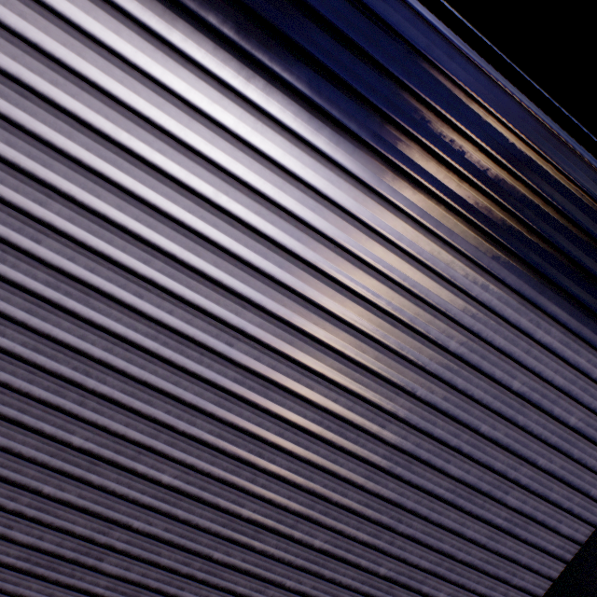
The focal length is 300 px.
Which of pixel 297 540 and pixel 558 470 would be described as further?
pixel 558 470

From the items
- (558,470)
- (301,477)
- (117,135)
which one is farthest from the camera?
(558,470)

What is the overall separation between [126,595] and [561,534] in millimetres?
2375

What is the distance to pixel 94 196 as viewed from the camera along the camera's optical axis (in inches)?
45.5

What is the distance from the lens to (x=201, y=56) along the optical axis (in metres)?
1.12

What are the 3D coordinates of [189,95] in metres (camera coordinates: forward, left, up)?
(1.13, 0.41, 0.77)

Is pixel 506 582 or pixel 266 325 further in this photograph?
pixel 506 582

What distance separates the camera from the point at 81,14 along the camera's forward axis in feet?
3.46

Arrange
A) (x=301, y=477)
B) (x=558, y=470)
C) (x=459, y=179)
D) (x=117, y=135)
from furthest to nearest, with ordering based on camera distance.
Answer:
(x=558, y=470) → (x=301, y=477) → (x=459, y=179) → (x=117, y=135)

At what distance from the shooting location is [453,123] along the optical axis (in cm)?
126

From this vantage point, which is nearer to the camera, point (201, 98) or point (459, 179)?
point (201, 98)

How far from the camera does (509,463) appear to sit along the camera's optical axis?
159 centimetres

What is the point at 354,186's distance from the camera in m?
1.26

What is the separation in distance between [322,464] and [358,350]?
0.60 meters

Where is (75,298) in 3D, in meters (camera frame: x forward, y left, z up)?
(1.21, 0.91, 0.00)

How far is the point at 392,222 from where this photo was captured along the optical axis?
4.27 ft

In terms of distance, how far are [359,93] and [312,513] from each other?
1942mm

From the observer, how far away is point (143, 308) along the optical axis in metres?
1.25

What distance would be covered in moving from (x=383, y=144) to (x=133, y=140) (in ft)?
3.24

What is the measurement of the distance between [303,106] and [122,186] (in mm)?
775

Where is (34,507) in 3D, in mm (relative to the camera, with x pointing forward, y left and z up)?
(1344, 1186, -943)

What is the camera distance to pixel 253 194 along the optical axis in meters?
1.22

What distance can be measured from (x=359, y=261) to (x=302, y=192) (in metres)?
0.38
